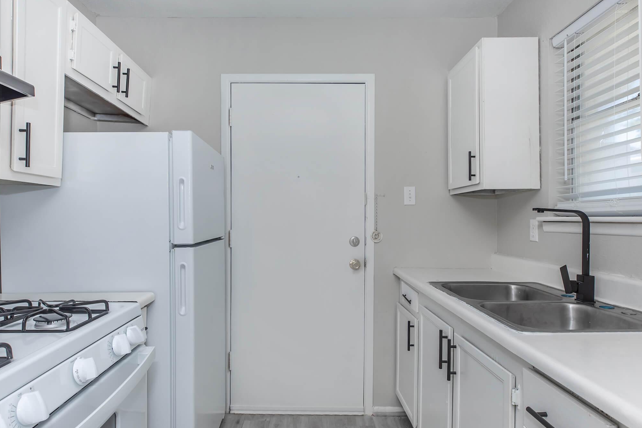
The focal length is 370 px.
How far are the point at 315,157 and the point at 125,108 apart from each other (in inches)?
43.3

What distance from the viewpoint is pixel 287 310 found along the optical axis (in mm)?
2307

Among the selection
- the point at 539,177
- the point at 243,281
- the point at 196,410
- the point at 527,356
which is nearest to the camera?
the point at 527,356

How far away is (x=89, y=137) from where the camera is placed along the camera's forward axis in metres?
1.54

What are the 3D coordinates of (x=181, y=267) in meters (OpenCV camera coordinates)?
(-0.59, 0.23, 1.54)

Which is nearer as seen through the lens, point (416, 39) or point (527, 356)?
point (527, 356)

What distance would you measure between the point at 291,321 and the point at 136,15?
2141mm

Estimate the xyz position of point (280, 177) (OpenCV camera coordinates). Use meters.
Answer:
(-0.26, -0.22, 2.33)

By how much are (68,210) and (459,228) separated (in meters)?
2.11

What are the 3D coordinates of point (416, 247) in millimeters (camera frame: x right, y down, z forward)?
(605, 219, 2367)

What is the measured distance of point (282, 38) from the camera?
237 centimetres

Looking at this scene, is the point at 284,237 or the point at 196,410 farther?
the point at 284,237

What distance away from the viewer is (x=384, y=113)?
238 cm

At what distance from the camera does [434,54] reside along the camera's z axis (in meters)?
2.40

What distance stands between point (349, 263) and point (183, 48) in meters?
1.70

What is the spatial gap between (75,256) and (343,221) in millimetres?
1435

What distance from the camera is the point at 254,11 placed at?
2282 mm

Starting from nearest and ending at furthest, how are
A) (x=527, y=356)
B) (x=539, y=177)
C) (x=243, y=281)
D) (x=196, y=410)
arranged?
1. (x=527, y=356)
2. (x=196, y=410)
3. (x=539, y=177)
4. (x=243, y=281)

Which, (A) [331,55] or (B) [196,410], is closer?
(B) [196,410]

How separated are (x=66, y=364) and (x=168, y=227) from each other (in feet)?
2.49

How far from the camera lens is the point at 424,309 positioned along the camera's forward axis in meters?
1.76

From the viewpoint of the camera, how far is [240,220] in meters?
2.31

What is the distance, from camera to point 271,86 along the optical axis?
2.35 m
